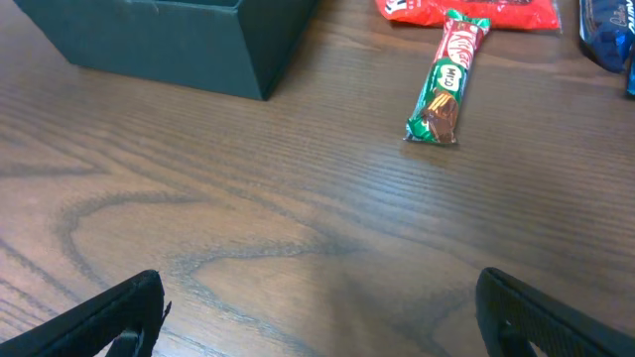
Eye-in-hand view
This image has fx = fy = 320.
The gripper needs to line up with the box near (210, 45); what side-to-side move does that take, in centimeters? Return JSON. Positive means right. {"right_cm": -7.4}
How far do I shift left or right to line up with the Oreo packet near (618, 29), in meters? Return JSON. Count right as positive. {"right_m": 0.224}
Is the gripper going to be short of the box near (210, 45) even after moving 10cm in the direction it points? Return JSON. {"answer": true}
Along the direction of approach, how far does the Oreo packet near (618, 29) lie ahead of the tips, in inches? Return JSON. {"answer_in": 7.5}
